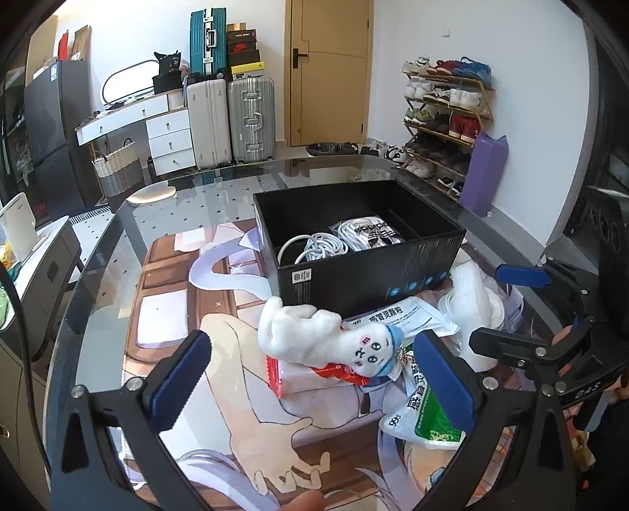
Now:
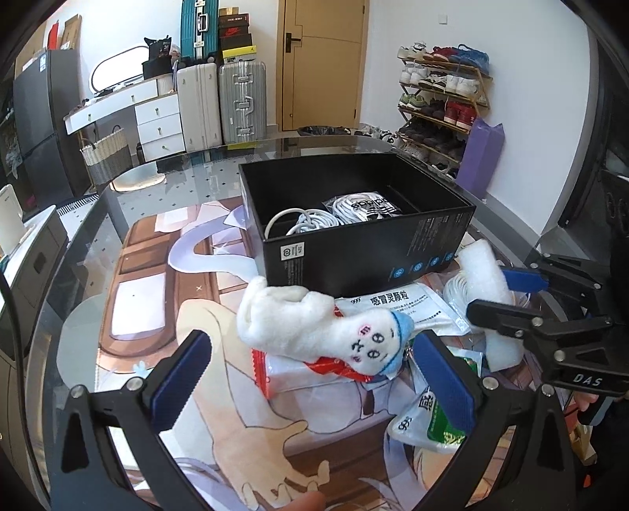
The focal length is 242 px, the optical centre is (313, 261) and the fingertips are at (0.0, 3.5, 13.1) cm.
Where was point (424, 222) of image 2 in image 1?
[416, 248]
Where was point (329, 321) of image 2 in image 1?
[337, 334]
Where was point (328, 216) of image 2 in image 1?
[333, 239]
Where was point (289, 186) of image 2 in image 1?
[299, 212]
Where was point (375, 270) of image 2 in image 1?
[374, 290]
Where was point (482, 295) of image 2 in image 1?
[466, 311]
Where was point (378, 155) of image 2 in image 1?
[379, 182]
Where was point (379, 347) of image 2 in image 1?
[377, 353]
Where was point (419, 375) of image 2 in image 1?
[410, 380]
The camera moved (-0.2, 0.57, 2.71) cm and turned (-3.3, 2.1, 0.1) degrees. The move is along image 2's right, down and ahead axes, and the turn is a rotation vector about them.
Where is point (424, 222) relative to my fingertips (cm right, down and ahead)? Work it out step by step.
Match in image 1: (416, 248)
Lens distortion: too large to triangulate
Depth by eye ~ 15.1 cm
Right of the camera ~ 7.6 cm
Down from the camera ~ -2.6 cm
From the fingertips = (right, down, depth) - fingertips = (7.6, -2.6, 15.1) - (0.0, 3.5, 13.1) = (7.6, -6.1, 2.0) cm
Is that point where the fingertips would close? no
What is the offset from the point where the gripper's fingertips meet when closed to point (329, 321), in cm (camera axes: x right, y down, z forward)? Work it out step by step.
Match in image 1: (337, 334)
Lens distortion: small
Without the rotation = (337, 334) rotated by (3.3, -2.1, -0.1) degrees = (328, 319)
Disparity in y = 319 - 321 = -2 px, too small to triangulate
Depth by eye ~ 11.4 cm
Right of the camera = (x - centre x) * depth / focal length = (329 - 313) * 11.4 / 242 = 0.8 cm
Down from the camera = (y - centre y) * depth / focal length = (321 - 261) * 11.4 / 242 = 2.8 cm
From the fingertips = (right, down, depth) - fingertips = (0.8, 2.8, 11.4) - (0.0, 3.5, 13.1) = (0.8, -0.7, -1.7) cm
Is that point where the fingertips would close? yes
